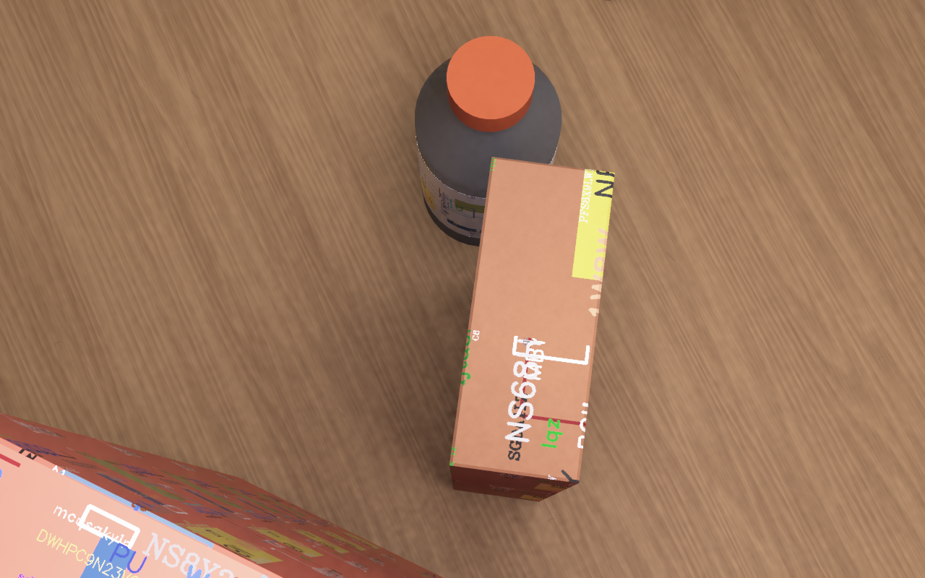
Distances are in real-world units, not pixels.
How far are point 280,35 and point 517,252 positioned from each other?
0.249m

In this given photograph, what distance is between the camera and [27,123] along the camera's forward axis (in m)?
0.540

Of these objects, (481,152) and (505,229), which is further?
(481,152)

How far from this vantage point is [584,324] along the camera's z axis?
0.342m

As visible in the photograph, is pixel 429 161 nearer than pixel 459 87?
No

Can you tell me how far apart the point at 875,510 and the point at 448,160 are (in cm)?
23.8

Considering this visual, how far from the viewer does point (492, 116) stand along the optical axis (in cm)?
40.4

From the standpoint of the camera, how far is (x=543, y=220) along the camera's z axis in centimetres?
34.9

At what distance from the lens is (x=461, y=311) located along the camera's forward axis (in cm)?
52.3

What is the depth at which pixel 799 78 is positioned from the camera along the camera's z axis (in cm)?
54.5

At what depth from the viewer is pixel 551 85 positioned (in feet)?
1.467

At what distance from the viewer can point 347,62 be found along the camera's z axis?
1.793ft

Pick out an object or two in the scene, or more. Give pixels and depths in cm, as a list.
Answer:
- bottle (480, 128): 41.4 cm

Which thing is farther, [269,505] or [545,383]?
[269,505]

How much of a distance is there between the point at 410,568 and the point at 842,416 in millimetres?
202

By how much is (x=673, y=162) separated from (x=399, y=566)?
0.226 m

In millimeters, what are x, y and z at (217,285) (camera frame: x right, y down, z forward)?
(-107, -1, 525)

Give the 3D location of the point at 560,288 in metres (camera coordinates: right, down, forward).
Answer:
(0.028, 0.000, 0.344)
